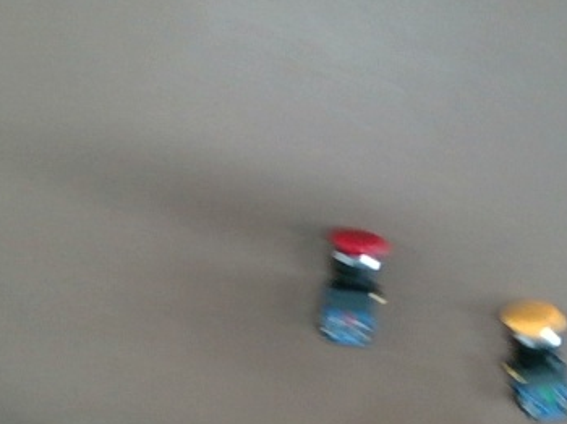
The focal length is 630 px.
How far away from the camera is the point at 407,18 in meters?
0.429

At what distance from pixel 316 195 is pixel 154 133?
122 mm

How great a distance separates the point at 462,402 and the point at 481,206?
0.502 feet

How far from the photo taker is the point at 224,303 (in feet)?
1.529

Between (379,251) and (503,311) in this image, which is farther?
(503,311)

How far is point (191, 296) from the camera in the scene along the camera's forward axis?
18.34 inches

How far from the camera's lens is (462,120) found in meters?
0.440

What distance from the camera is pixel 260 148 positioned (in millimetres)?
446

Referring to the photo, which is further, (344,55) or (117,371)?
(117,371)

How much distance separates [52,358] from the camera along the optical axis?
18.77 inches

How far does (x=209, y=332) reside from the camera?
470 millimetres

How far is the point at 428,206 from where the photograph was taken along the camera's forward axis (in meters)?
0.450

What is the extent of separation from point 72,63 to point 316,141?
6.99 inches

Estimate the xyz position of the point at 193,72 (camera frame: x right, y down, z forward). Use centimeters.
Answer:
(-6.2, -9.6, 43.8)

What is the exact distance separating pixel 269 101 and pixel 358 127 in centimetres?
6.4

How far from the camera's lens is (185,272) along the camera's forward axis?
0.463 meters

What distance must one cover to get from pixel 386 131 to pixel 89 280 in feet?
0.796

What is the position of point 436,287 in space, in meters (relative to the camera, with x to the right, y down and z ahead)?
(0.113, 0.056, 0.461)

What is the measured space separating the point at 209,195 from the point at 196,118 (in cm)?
5.4

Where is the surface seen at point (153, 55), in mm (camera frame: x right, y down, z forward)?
(-90, -107, 437)

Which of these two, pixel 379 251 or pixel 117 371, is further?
pixel 117 371
